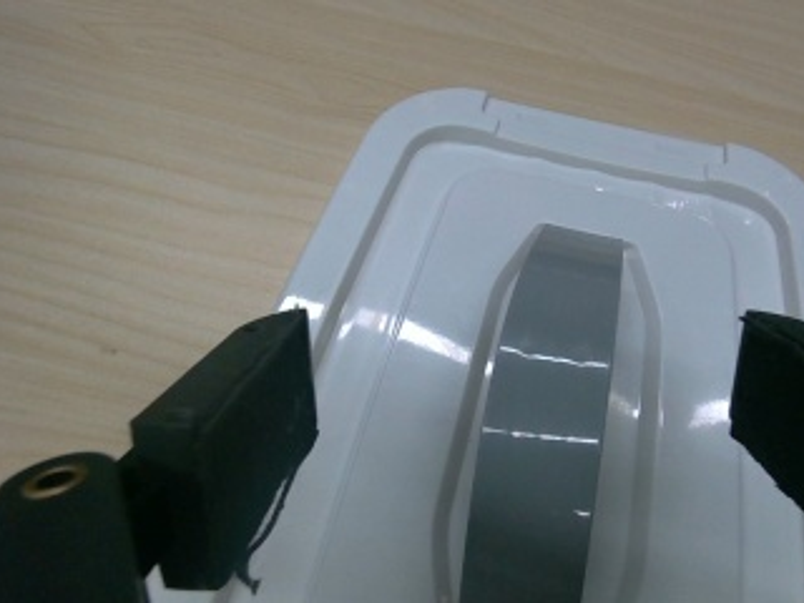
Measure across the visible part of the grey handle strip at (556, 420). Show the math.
True size ≈ 2.3 cm
Edges: (485, 411), (602, 426)
Size in the image = √((602 − 485)² + (426 − 411)²) = 118 px
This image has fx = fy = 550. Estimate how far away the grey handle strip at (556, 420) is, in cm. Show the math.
Depth = focal length × true size ÷ size in the image = 550 × 2.3 ÷ 118 = 10.7 cm
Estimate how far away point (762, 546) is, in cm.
14.5
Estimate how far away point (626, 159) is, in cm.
19.8
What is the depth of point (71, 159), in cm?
19.5
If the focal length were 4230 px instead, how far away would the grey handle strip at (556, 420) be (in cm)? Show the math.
Depth = focal length × true size ÷ size in the image = 4230 × 2.3 ÷ 118 = 82.4 cm
